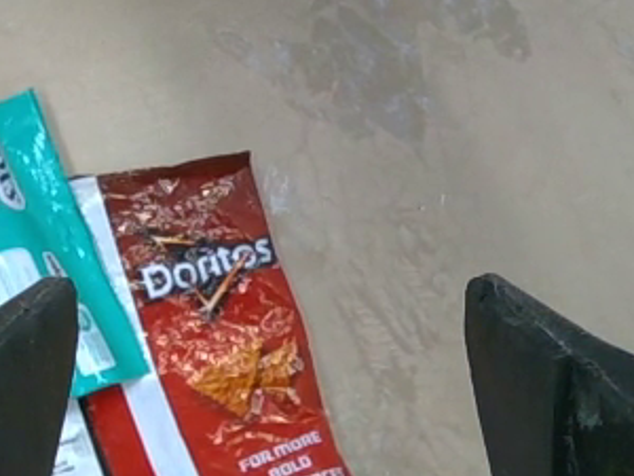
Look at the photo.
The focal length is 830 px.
<question>Estimate how far from the lens the point at (577, 392) is. Roughly is fine.</question>
<answer>98mm</answer>
<question>Estimate how far from the lens the point at (119, 56) is. Roughly is fine.</question>
<answer>391mm</answer>
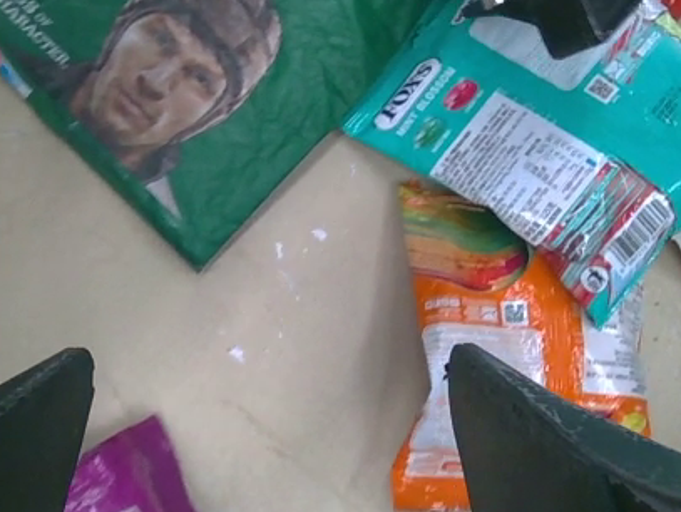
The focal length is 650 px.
<question>Estimate how far from the lens the point at (198, 285) is. Roughly is fine.</question>
<answer>314mm</answer>
<question>Estimate how far from the lens the point at (221, 143) is. Roughly is fine.</question>
<answer>315mm</answer>
